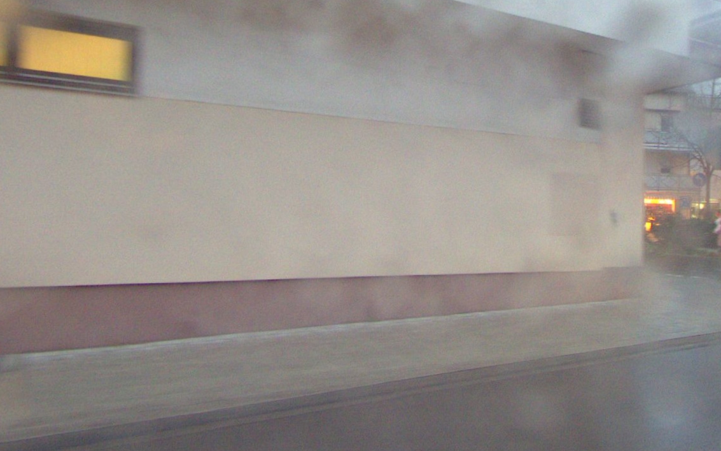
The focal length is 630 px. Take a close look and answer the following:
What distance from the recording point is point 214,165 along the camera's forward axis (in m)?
6.96

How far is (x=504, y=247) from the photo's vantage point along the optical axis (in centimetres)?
864

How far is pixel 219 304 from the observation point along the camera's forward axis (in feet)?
23.1

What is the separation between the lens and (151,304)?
6768mm

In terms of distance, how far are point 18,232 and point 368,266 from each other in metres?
3.62

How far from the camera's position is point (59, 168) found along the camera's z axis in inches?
251

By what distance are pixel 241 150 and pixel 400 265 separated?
238 centimetres

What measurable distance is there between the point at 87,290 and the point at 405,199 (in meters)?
3.64

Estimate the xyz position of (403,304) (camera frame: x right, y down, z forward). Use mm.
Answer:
(554, 959, 8005)

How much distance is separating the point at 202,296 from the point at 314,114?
2304 millimetres

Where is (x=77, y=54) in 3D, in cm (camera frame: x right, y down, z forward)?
(-274, -162, 647)

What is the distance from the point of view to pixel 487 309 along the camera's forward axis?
8307 mm

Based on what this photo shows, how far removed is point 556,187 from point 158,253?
18.1ft

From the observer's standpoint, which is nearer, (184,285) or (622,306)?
(184,285)

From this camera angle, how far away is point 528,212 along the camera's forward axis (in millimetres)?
8796

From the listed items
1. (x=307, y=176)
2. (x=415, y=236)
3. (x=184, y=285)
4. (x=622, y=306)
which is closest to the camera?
(x=184, y=285)

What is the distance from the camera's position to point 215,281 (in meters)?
7.04

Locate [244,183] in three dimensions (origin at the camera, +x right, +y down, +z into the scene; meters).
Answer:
(-1.26, -0.45, 7.12)

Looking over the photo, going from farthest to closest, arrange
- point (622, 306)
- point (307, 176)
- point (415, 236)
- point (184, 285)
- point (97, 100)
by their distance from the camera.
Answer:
point (622, 306), point (415, 236), point (307, 176), point (184, 285), point (97, 100)

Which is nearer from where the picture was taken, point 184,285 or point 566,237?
point 184,285

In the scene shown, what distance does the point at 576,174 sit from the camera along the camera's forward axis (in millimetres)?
9162

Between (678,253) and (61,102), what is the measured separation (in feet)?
40.6
